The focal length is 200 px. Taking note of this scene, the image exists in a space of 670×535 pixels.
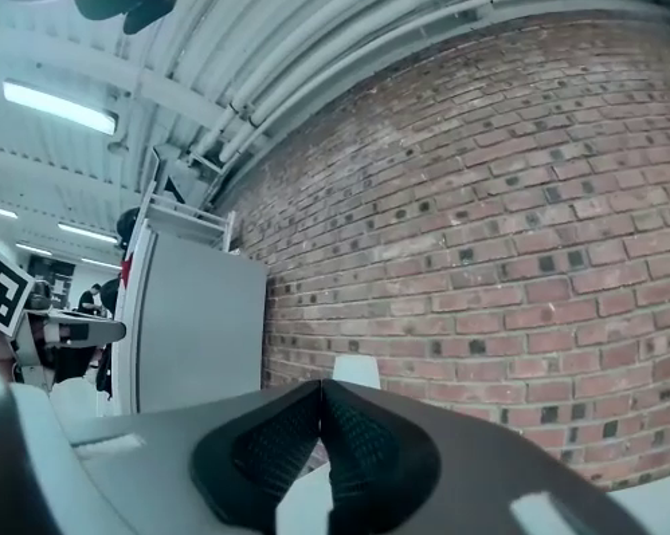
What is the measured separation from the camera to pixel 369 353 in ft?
1.928

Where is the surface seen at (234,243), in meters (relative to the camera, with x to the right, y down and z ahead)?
(-0.746, -0.186, 1.405)

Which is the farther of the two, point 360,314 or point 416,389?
point 360,314

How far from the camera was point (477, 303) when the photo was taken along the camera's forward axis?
0.446m

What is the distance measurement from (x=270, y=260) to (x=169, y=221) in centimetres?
79.6

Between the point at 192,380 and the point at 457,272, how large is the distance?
894mm

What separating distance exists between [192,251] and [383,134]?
0.876 meters

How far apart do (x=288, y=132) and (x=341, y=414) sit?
165.9 cm

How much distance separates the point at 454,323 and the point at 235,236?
57.45 inches

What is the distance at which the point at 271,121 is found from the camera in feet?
3.691

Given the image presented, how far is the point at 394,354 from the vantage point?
1.775 ft

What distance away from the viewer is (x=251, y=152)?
5.144 ft

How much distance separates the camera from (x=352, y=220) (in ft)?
2.472

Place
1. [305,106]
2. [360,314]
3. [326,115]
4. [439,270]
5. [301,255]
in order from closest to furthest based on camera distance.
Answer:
[439,270] < [360,314] < [301,255] < [326,115] < [305,106]

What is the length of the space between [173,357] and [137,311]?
0.190 meters

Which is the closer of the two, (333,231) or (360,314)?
(360,314)

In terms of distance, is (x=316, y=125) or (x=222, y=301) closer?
(x=222, y=301)

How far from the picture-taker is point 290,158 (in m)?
1.167

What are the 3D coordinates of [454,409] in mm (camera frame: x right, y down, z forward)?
(304, 349, 403)

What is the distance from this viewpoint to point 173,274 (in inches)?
22.68

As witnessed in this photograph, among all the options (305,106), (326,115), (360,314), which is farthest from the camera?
(305,106)

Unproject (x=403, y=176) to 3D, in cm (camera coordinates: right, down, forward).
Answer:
(23.7, -31.4, 65.8)

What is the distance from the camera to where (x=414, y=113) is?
2.230ft
